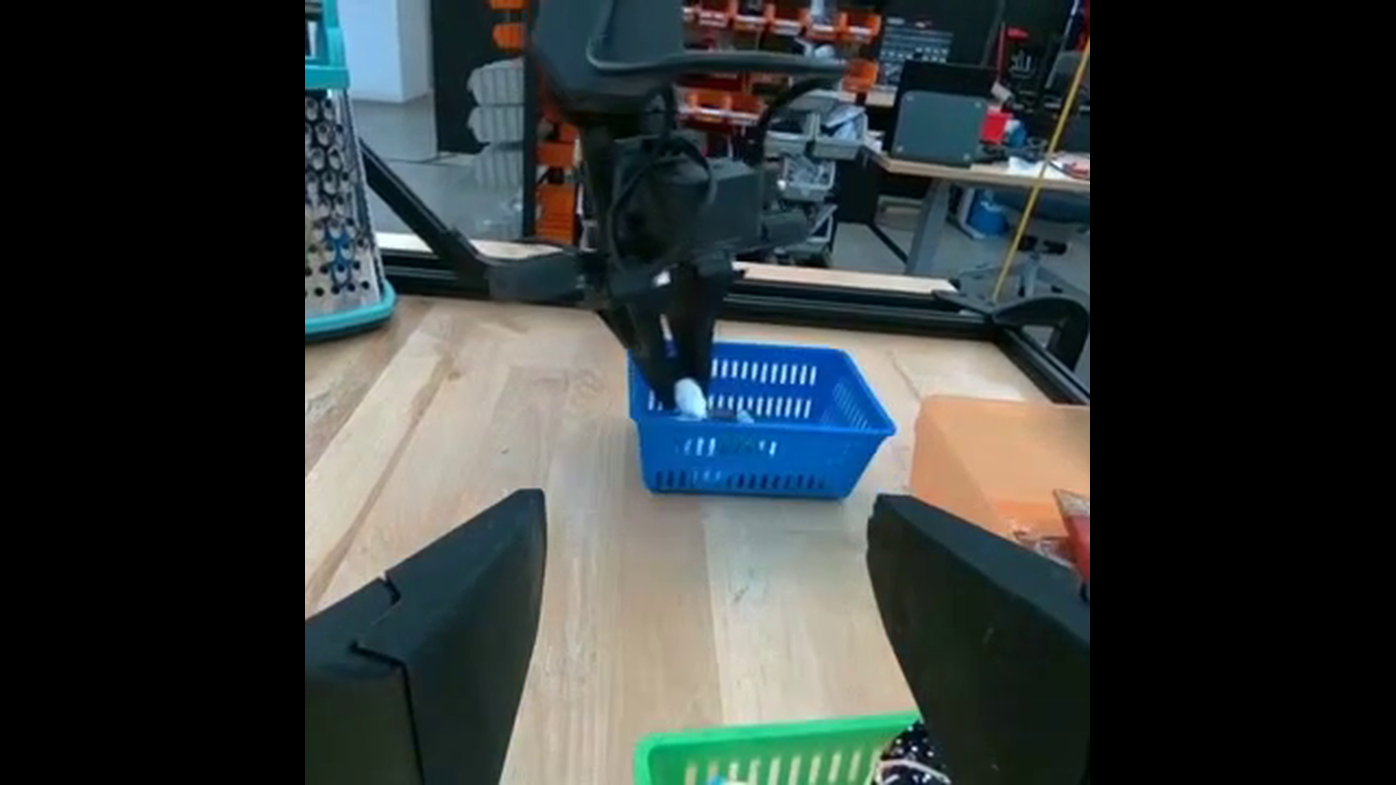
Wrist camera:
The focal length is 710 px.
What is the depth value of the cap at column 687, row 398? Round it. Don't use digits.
forty centimetres
